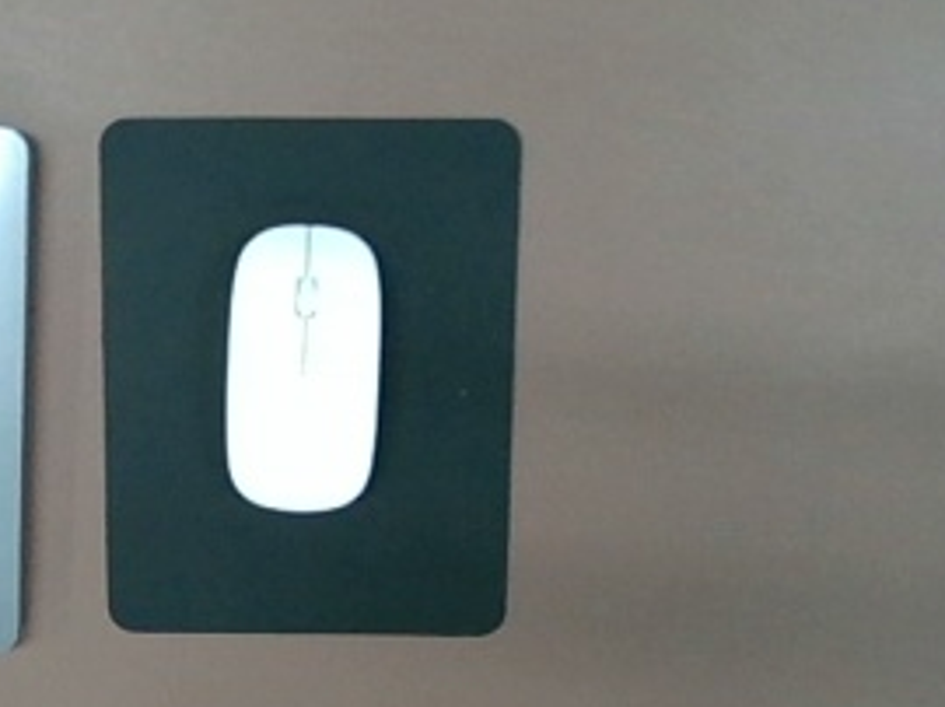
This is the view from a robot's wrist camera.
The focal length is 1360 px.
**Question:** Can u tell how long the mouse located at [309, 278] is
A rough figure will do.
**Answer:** Roughly 4 in at its longest.

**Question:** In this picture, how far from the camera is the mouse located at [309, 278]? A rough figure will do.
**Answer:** About 21 in from the camera.

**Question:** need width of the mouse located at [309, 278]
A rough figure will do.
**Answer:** Roughly 2 in.

